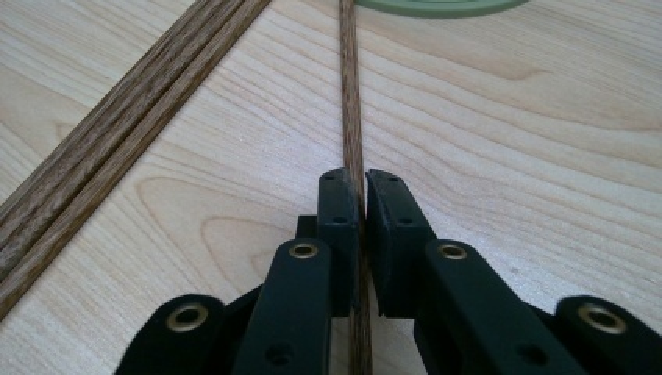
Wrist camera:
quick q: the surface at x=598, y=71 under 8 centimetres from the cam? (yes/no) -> no
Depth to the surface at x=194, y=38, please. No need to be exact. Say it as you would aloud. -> fifteen centimetres
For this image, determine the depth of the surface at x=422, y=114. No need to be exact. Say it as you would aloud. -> thirteen centimetres
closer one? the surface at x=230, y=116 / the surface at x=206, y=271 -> the surface at x=206, y=271
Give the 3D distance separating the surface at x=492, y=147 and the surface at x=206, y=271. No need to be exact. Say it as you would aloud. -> eleven centimetres
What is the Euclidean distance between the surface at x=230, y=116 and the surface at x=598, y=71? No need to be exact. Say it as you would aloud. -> sixteen centimetres
